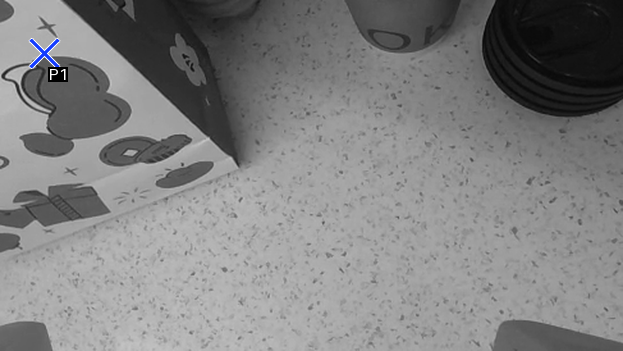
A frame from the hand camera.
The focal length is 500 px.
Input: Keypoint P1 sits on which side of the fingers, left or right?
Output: Left
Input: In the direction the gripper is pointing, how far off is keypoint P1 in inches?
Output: 5.0 inches
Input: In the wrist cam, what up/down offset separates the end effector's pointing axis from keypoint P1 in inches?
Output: Up 0.9 inches
